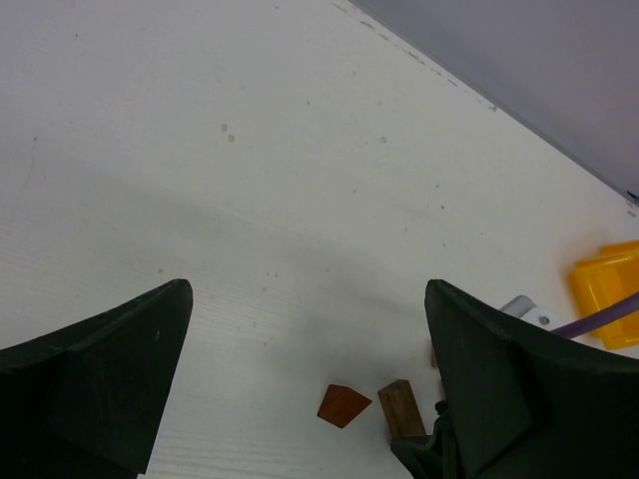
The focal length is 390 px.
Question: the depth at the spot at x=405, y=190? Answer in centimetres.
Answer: approximately 44.6 centimetres

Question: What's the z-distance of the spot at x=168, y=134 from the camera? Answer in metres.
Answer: approximately 0.322 metres

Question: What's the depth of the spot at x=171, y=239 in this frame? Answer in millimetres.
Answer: approximately 305 millimetres

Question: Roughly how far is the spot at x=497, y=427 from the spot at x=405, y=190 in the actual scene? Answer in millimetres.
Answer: approximately 374 millimetres

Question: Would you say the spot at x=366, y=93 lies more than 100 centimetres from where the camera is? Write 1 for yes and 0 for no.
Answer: 0

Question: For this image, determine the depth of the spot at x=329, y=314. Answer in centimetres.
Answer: approximately 36.2 centimetres

